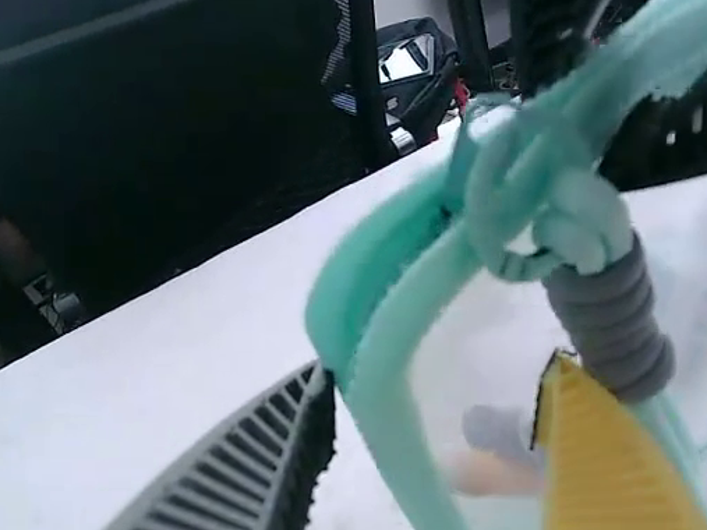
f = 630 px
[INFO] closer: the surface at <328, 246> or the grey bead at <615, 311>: grey bead at <615, 311>
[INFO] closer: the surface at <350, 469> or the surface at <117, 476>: surface at <350, 469>
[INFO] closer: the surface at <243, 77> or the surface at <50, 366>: surface at <50, 366>
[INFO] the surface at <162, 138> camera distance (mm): 617
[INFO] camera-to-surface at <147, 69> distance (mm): 566
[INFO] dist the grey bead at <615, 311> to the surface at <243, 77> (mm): 569
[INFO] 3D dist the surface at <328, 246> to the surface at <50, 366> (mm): 223
